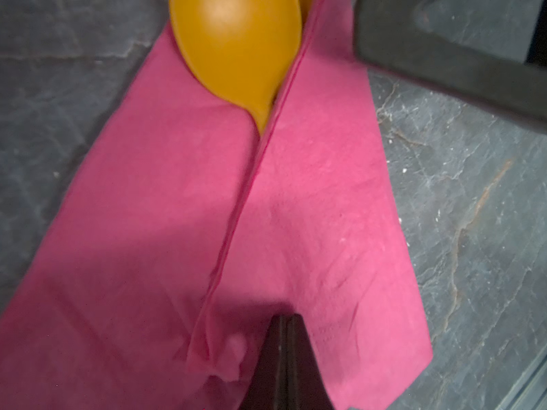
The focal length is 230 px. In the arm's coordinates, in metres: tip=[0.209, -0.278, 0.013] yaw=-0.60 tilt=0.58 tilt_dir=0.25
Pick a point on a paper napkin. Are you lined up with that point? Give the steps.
Paper napkin: pixel (326, 213)
Where the gripper would land: (283, 330)
Gap right in the image: about 0.017 m
Gap up in the image: about 0.044 m
Image right, in the arm's axes = (cos(yaw), sin(yaw)) = (cos(-0.60), sin(-0.60)) = (0.825, -0.565)
Image up, in the arm's axes = (-sin(yaw), cos(yaw)) = (0.565, 0.825)
Move = gap right * image right + gap up * image up = 0.017 * (0.825, -0.565) + 0.044 * (0.565, 0.825) = (0.039, 0.027) m
Target = tip + move = (0.209, -0.278) + (0.039, 0.027) = (0.248, -0.251) m
Length of the move = sqrt(0.039^2 + 0.027^2) = 0.047 m
Lined up (within 0.02 m)? 0.047 >= 0.02, so no
